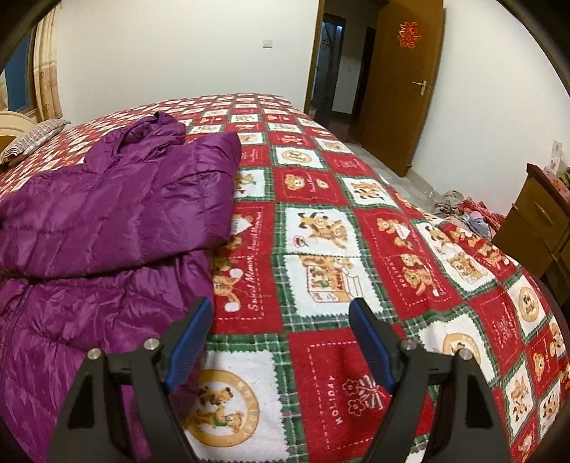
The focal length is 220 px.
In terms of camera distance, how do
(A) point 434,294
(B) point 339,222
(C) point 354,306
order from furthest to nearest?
(B) point 339,222 > (A) point 434,294 > (C) point 354,306

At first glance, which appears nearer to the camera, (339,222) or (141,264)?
(141,264)

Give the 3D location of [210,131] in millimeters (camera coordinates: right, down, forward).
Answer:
(-156, -255, 437)

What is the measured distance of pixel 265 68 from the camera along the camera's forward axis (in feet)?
5.071

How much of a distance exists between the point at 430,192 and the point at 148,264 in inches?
77.69

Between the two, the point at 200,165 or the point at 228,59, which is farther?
the point at 228,59

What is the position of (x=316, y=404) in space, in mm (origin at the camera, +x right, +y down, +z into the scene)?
(23, 98, 105)

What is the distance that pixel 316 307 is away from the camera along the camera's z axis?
0.510ft

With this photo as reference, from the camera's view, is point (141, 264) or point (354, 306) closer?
point (354, 306)

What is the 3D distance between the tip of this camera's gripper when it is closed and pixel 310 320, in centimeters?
3.3

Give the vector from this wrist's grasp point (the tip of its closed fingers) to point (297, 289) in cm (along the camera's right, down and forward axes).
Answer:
(1.3, -0.1, 3.7)

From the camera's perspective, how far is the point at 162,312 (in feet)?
0.396

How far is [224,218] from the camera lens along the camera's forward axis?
176mm

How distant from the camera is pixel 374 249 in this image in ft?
0.677

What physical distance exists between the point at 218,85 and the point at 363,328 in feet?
7.196

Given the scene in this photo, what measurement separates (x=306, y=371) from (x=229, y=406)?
53 millimetres

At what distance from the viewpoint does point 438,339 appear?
4.91 inches

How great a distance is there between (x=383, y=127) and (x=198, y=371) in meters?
2.480

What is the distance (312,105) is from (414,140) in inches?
80.25

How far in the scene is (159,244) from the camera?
0.504ft

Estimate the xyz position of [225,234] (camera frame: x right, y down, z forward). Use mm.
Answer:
(-41, -7, 167)

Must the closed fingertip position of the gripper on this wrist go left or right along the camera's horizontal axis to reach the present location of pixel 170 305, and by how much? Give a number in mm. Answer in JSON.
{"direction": "left", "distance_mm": 71}

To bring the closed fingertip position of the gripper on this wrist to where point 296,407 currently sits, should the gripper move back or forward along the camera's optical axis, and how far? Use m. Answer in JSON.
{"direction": "back", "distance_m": 0.026}

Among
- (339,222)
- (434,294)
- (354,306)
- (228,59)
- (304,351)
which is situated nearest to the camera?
(354,306)

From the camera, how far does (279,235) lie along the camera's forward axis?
0.682 ft

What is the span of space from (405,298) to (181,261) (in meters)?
0.185

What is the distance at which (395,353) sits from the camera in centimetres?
6.6
